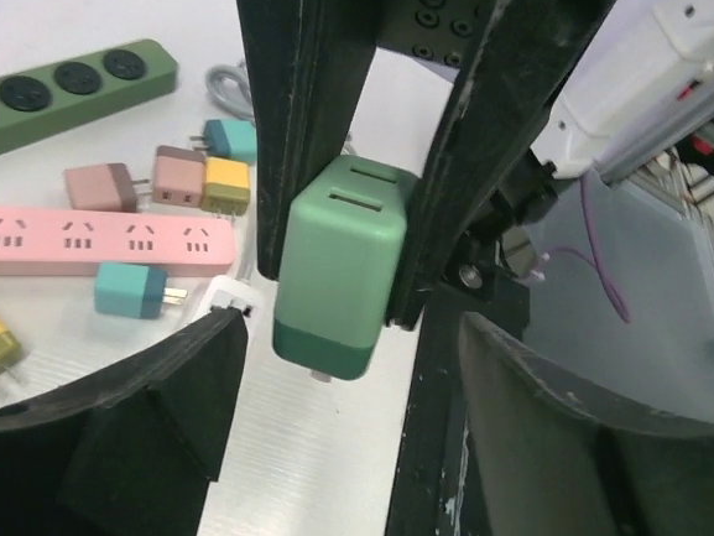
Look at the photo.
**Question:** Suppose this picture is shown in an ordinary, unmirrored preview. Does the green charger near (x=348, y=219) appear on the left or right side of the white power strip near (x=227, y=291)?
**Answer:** right

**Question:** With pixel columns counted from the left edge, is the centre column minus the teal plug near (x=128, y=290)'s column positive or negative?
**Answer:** positive

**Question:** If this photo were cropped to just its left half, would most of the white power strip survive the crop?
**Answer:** yes

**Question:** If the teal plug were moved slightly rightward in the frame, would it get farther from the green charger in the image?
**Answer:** no

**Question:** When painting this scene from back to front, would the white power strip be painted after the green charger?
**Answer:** no

